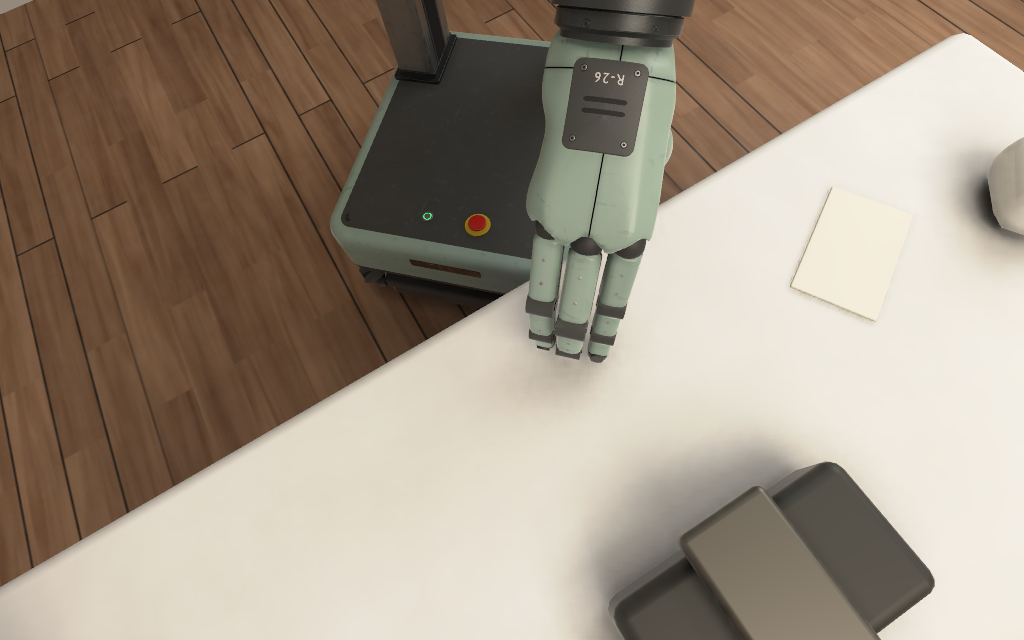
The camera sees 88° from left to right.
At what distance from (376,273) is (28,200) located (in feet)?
3.54

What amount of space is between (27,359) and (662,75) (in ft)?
5.19

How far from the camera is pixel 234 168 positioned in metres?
1.42

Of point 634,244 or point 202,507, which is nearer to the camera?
point 634,244

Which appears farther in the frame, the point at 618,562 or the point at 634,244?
the point at 618,562

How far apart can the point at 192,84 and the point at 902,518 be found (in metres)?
1.89

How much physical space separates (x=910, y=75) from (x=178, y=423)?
1337mm

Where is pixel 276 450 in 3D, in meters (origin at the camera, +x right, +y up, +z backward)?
(-0.152, -0.084, -0.341)

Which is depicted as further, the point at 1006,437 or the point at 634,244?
the point at 1006,437

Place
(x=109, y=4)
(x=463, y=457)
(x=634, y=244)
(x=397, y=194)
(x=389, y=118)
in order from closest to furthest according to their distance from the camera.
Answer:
(x=634, y=244), (x=463, y=457), (x=397, y=194), (x=389, y=118), (x=109, y=4)

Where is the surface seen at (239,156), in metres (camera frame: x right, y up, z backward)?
(-0.736, 0.442, -1.430)

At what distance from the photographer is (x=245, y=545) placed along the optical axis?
32.0cm

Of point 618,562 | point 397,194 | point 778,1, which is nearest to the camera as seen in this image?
point 618,562

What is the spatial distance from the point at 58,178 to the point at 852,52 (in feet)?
7.10

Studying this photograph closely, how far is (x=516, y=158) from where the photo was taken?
102.5cm

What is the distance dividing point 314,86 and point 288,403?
923 millimetres

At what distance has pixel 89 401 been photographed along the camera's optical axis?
1188 millimetres

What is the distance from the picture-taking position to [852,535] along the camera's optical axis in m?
0.25

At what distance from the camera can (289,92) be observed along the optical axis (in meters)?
1.51

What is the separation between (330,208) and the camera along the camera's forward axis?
133.8cm

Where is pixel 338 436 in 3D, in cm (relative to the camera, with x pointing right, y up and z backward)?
(-11.2, -7.5, -34.1)

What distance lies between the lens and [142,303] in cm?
127.6

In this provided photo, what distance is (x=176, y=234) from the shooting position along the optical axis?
134.7 centimetres
